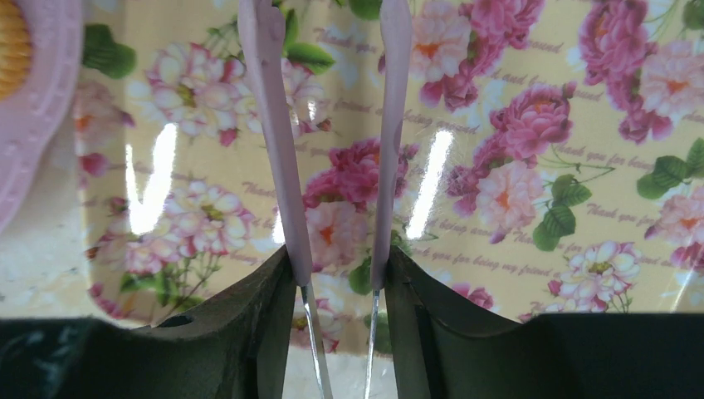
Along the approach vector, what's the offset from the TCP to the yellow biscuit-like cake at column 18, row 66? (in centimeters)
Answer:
4.5 cm.
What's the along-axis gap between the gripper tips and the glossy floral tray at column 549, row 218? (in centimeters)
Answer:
2.0 cm.
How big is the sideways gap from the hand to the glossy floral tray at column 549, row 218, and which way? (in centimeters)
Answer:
9.5 cm right.
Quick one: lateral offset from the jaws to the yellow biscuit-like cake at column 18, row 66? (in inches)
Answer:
4.8 in left.
